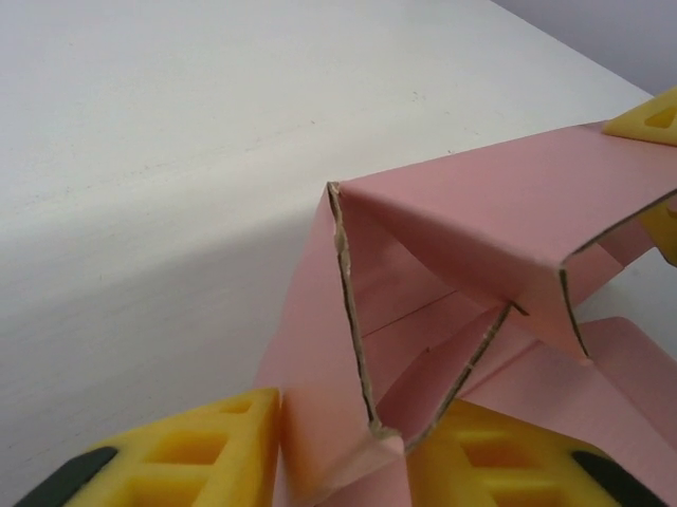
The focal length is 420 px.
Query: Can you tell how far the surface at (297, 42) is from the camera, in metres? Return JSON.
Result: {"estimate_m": 0.327}
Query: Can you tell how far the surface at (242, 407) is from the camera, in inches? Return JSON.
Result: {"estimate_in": 3.1}
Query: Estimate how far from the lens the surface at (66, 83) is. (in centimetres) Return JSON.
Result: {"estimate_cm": 22.3}
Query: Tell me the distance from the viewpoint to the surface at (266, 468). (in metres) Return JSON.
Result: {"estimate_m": 0.079}
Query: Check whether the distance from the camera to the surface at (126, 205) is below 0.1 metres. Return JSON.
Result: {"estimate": false}
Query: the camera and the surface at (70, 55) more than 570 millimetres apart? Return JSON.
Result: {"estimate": false}
